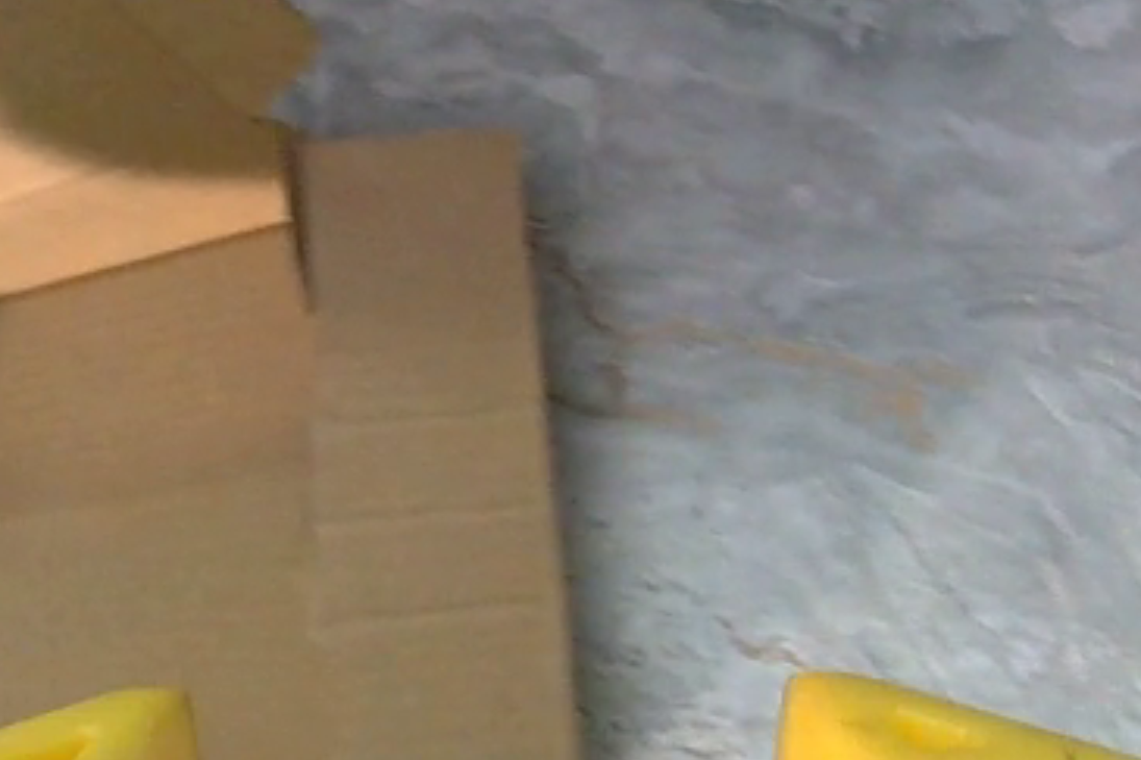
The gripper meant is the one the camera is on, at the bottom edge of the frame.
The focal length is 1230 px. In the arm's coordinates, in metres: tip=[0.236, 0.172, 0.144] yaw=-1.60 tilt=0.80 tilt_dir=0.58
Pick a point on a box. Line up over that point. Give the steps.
Box: at (79, 386)
Spot straight below the gripper: (880, 612)
Offset right in the picture ≈ -0.181 m
Offset up in the picture ≈ 0.049 m
Picture right, in the arm's axes = (cos(yaw), sin(yaw)) = (cos(-1.60), sin(-1.60)) = (-0.029, -1.000)
Picture up, in the arm's axes = (-sin(yaw), cos(yaw)) = (1.000, -0.029)
Move = offset right * picture right + offset up * picture up = -0.181 * (-0.029, -1.000) + 0.049 * (1.000, -0.029) = (0.054, 0.180) m
Target = tip + move = (0.236, 0.172) + (0.054, 0.180) = (0.290, 0.352) m
Length of the move = sqrt(0.054^2 + 0.180^2) = 0.188 m
Lined up before the move (within 0.02 m)? 0.188 >= 0.02, so no
